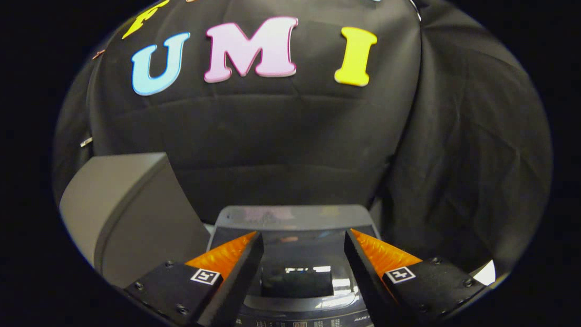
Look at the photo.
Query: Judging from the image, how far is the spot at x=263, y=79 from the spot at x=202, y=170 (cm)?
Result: 54.9cm
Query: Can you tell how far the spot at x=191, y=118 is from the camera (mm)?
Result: 633mm
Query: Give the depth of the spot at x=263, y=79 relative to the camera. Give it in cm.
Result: 57.4cm
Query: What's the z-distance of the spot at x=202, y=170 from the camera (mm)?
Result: 772mm
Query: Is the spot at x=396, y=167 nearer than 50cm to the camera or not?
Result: No
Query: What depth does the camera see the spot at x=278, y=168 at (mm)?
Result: 793mm
